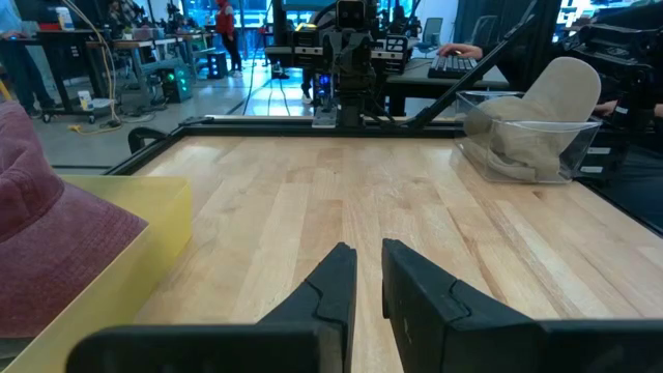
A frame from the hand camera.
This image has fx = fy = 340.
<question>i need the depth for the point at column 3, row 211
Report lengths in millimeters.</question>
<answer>226mm</answer>
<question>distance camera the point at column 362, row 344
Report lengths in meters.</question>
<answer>0.261m</answer>
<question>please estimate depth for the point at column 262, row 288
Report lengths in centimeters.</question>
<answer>31.6cm</answer>
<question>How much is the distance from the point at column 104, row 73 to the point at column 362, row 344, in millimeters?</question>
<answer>5068mm</answer>
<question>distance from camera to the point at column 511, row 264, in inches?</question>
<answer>13.6in</answer>
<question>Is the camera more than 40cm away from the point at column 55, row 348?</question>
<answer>no</answer>
